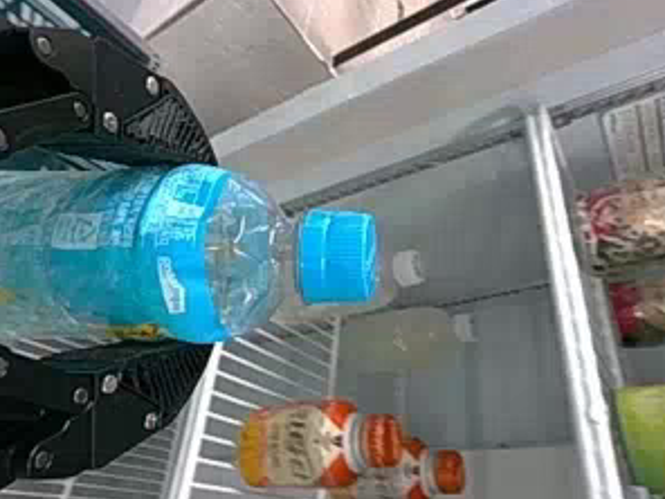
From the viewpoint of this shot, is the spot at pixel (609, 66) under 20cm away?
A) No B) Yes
A
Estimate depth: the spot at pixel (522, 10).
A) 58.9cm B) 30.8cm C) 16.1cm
B
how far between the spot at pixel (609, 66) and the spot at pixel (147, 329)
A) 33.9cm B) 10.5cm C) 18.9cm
A
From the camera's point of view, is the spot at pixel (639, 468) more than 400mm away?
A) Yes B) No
B
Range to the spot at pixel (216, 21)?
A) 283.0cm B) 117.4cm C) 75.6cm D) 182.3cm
B
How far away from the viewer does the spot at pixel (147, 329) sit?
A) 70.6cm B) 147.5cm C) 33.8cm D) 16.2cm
D
